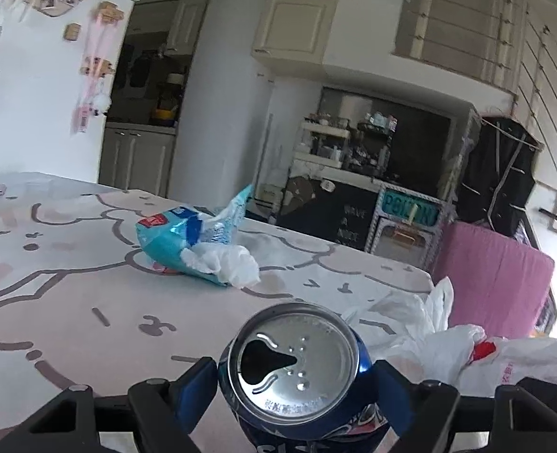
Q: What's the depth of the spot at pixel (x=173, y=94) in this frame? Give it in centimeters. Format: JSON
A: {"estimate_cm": 251.1}
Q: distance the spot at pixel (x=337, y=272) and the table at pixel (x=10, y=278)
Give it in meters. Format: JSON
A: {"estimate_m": 0.473}
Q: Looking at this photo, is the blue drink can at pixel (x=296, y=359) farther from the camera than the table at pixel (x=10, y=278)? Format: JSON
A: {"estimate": false}
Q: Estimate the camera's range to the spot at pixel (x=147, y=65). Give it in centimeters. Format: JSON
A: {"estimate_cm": 293.6}
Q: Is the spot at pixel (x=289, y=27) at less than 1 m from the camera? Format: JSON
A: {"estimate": false}
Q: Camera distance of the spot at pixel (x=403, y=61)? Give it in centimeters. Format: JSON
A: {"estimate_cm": 186.5}
